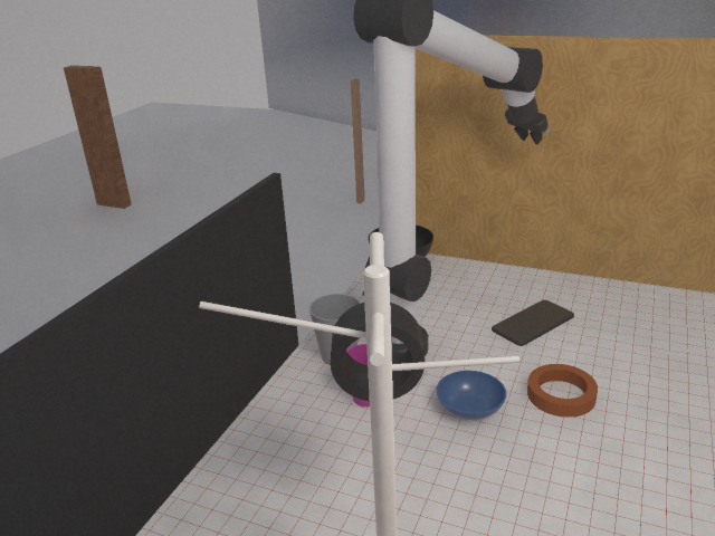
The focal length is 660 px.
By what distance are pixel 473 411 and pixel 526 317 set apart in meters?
0.299

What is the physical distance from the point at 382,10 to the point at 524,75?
40.2cm

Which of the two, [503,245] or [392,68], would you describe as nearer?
[392,68]

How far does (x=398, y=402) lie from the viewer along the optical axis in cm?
108.1

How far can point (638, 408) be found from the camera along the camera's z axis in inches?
40.98

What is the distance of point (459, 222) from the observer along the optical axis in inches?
69.42

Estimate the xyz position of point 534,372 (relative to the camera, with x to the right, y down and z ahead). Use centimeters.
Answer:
(29.3, 17.3, 109.6)

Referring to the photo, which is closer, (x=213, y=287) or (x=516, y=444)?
(x=516, y=444)

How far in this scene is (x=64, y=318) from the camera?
105.8 centimetres

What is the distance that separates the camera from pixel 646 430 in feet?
3.267

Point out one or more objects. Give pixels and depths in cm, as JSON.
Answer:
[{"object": "bowl", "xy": [470, 394], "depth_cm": 108.4}, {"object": "phone", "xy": [532, 323], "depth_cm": 125.6}]

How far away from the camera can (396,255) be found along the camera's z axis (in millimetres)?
1090

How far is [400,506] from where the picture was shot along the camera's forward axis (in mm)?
890

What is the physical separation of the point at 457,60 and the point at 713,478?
0.727 m

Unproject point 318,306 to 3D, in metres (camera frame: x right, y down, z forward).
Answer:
(-0.069, 0.069, 1.188)

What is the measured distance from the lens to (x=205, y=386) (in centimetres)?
145.8

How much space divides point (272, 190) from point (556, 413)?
878mm

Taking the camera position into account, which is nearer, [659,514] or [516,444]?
[659,514]
